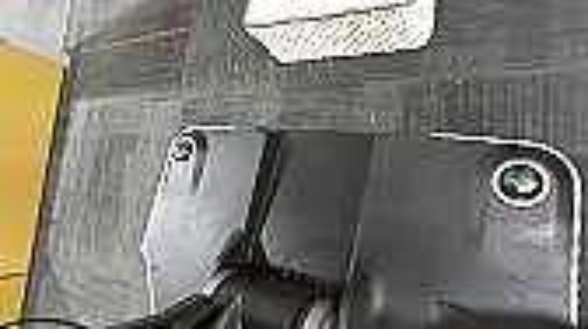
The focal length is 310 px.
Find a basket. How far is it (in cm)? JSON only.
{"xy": [348, 22], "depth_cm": 62.4}
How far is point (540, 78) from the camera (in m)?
0.577
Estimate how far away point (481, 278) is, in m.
0.339
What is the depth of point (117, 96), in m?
1.187
